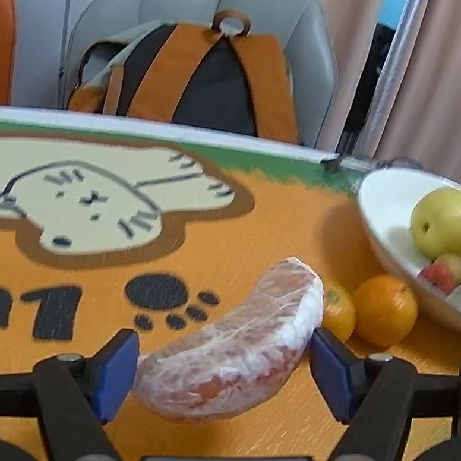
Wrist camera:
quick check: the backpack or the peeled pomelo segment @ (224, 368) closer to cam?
the peeled pomelo segment

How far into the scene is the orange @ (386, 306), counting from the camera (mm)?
237 mm

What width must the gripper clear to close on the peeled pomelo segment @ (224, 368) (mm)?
30 mm

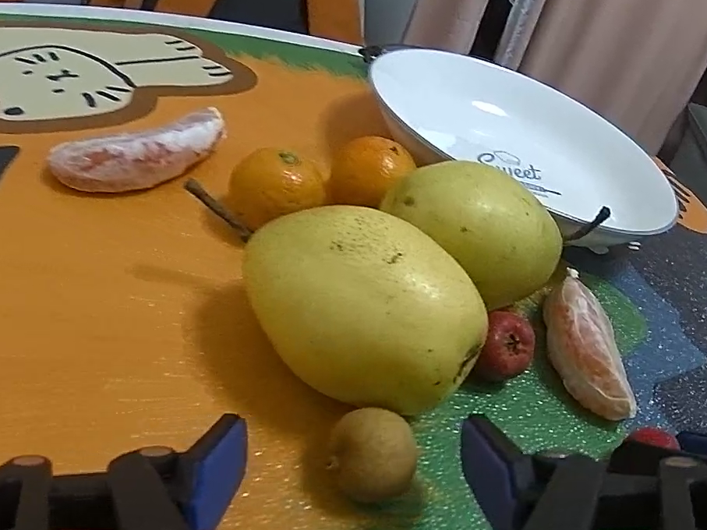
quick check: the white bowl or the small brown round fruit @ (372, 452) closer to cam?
the small brown round fruit

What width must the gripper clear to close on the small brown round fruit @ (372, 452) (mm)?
25 mm

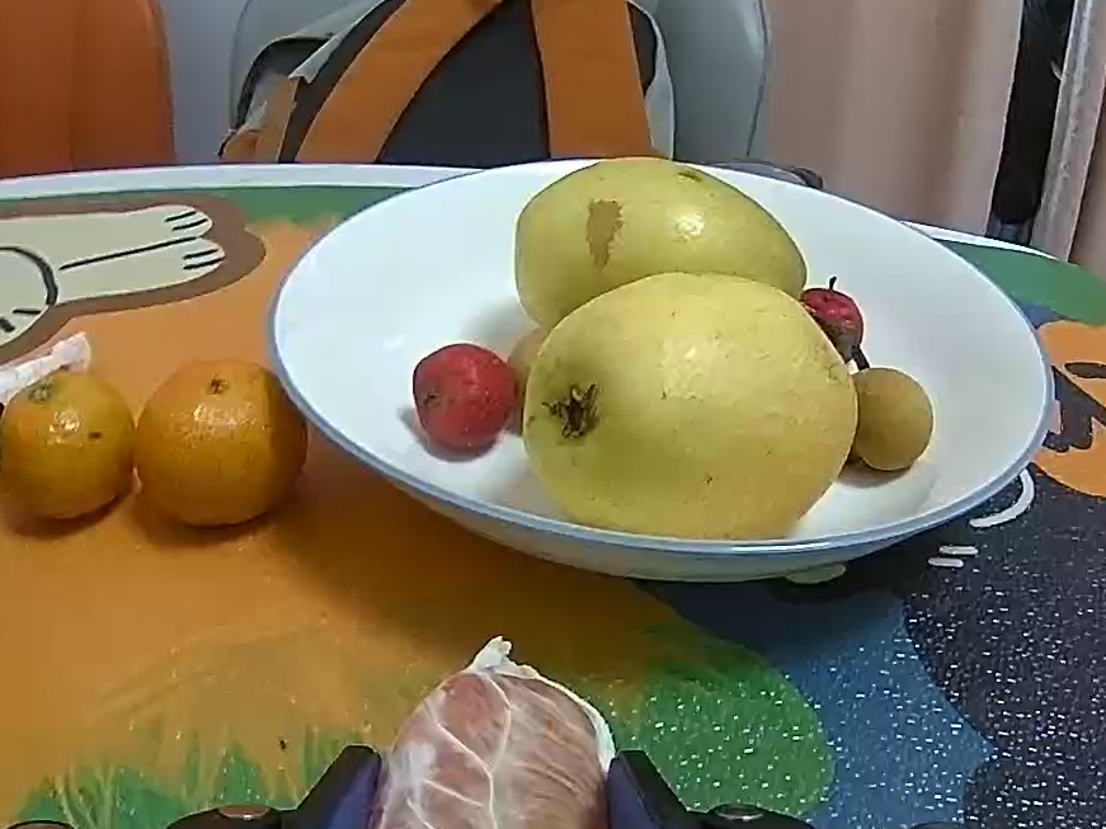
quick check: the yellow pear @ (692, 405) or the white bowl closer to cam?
the yellow pear

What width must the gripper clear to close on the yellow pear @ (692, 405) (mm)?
67 mm

